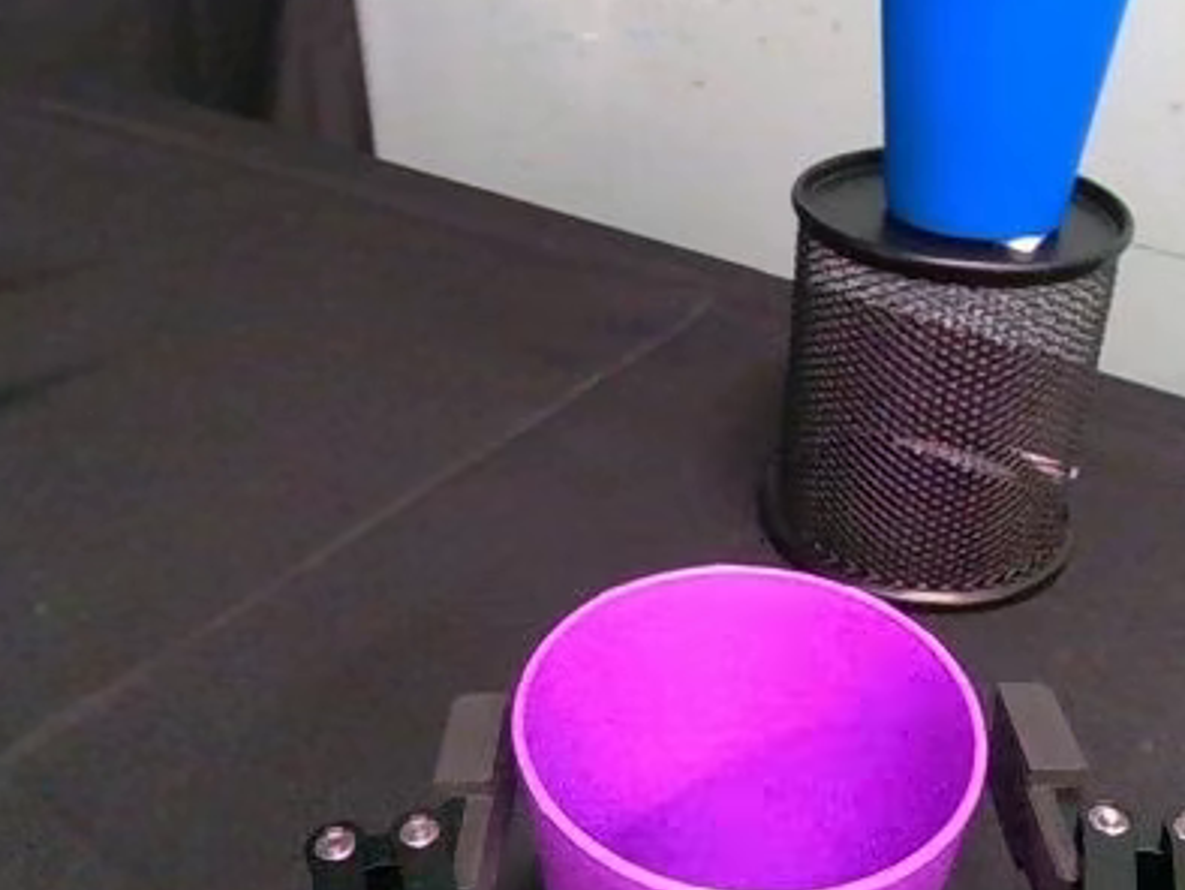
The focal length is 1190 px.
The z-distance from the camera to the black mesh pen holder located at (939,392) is 28.3 centimeters.
